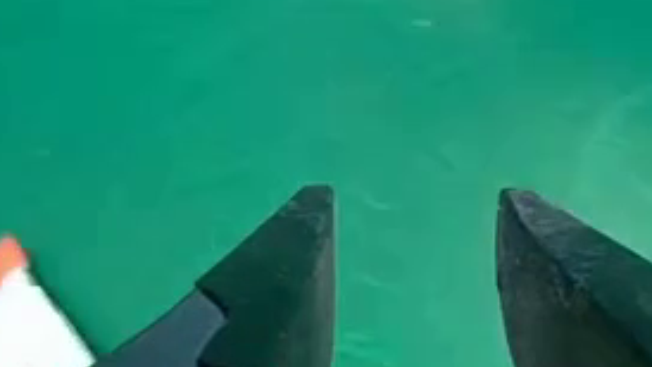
<question>Would you say the spot at pixel column 569, row 129 is behind the orange-and-white wrapper near column 13, row 330, depth-wise, from the camera's view? (Y/N)</question>
<answer>N</answer>
<question>what is distance of the spot at pixel column 67, row 129 to the camera
[mm]</question>
<answer>The spot at pixel column 67, row 129 sits about 236 millimeters away.</answer>
<question>farther from camera: the spot at pixel column 588, row 8 than the spot at pixel column 600, row 296? (Y/N)</question>
<answer>Y</answer>
<question>What's the depth to the spot at pixel column 641, row 330, in mm?</question>
<answer>The depth is 67 millimeters.</answer>
<question>The orange-and-white wrapper near column 13, row 330 is how far from the spot at pixel column 453, row 129, in mm?</question>
<answer>~158 millimeters</answer>
<question>between the spot at pixel column 627, row 358 and the spot at pixel column 453, row 129 which is further from camera</question>
<answer>the spot at pixel column 453, row 129</answer>
